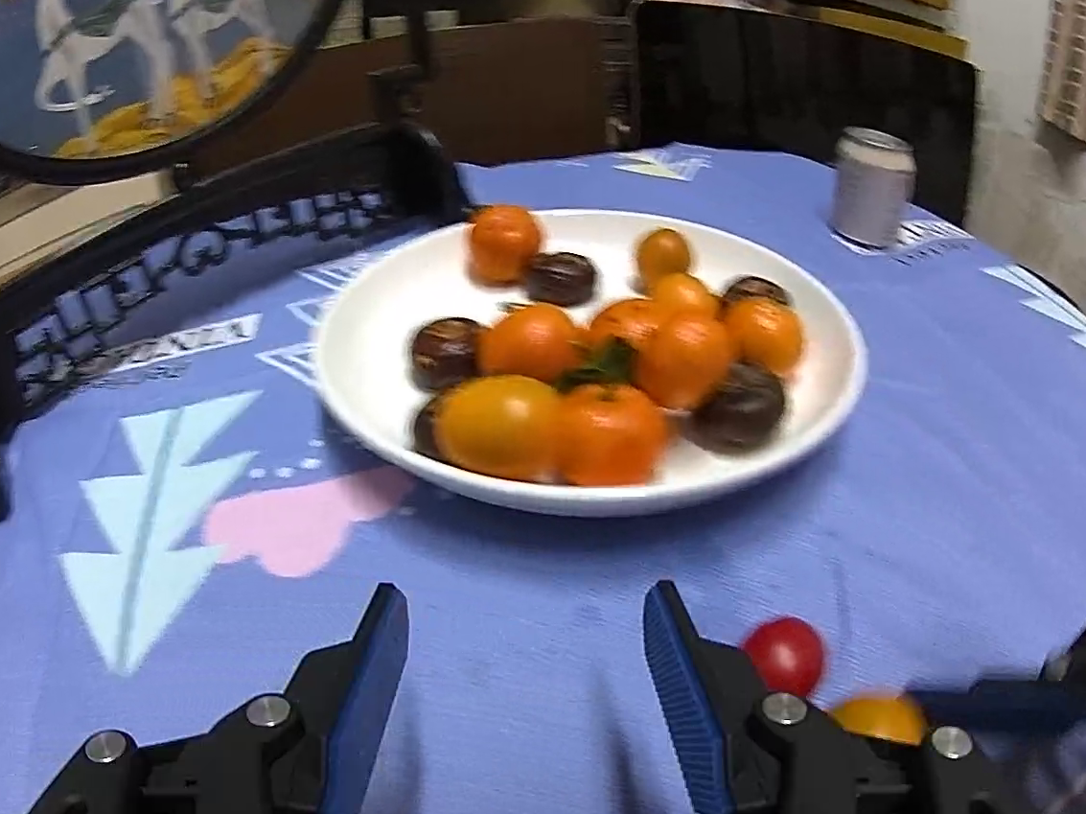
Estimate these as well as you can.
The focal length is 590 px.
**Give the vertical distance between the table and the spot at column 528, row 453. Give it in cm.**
It's 4.1 cm up.

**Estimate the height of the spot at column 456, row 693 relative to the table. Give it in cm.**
It's 0.0 cm up.

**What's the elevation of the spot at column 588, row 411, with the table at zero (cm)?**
It's 3.9 cm up.

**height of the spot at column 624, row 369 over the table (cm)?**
It's 4.1 cm up.

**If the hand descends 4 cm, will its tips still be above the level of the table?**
yes

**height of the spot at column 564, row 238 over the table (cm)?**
It's 1.9 cm up.

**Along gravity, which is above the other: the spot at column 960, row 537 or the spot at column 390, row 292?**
The spot at column 390, row 292 is higher.

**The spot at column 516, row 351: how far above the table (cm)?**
It's 4.0 cm up.

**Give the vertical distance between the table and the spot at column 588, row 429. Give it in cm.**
It's 3.7 cm up.

